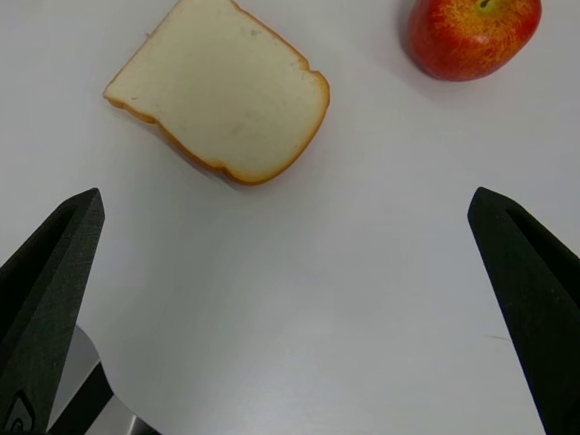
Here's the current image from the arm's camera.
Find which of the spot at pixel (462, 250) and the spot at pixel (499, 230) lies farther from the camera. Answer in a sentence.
Between the spot at pixel (462, 250) and the spot at pixel (499, 230), the object deeper in the scene is the spot at pixel (462, 250).
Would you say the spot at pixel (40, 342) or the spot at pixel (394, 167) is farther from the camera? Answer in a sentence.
Given the spot at pixel (40, 342) and the spot at pixel (394, 167), the farther one from the lens is the spot at pixel (394, 167).
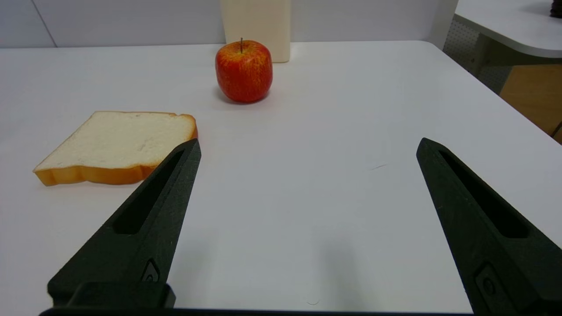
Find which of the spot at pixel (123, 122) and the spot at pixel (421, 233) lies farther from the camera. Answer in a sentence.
Between the spot at pixel (123, 122) and the spot at pixel (421, 233), the object deeper in the scene is the spot at pixel (123, 122).
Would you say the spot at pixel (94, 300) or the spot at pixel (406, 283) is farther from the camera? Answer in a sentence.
Given the spot at pixel (94, 300) and the spot at pixel (406, 283), the farther one from the lens is the spot at pixel (406, 283).
